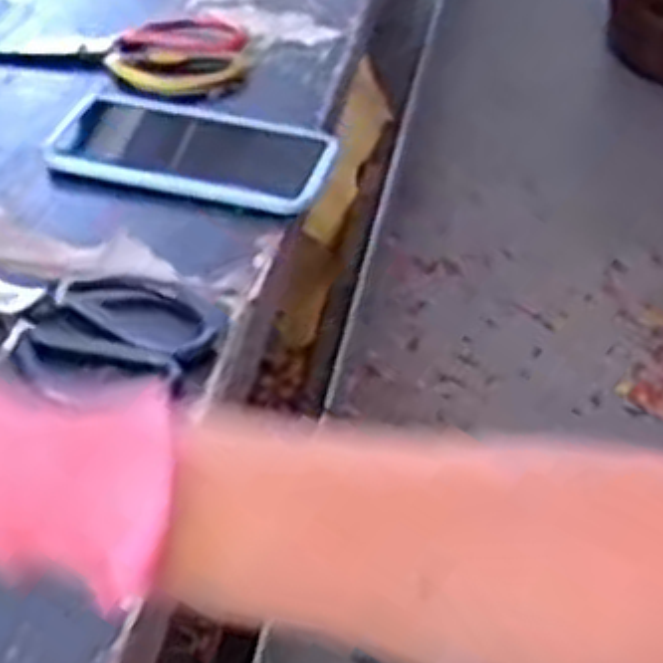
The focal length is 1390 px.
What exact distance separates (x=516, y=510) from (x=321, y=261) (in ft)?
3.52

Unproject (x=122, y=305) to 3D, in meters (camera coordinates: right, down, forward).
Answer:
(-0.109, -0.014, 0.721)

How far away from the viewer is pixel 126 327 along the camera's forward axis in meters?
0.71

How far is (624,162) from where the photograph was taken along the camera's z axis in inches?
73.47

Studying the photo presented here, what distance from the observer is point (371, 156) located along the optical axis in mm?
1532

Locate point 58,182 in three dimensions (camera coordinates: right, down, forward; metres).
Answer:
(-0.164, -0.090, 0.829)

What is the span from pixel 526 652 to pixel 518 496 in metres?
0.04

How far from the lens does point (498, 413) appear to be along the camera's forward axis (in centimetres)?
147.3

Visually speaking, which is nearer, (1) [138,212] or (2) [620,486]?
(2) [620,486]

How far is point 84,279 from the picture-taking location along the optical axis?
739mm

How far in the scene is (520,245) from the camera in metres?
1.62

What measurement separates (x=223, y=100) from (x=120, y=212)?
0.13m

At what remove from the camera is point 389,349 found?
59.01 inches

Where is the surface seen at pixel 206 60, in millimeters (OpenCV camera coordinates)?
(-85, -185, 934)

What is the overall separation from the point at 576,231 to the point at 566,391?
0.838 ft

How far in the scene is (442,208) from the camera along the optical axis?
1.71 m

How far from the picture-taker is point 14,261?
754 mm

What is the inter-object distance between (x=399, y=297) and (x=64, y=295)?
2.857 feet

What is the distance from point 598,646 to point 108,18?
0.74m
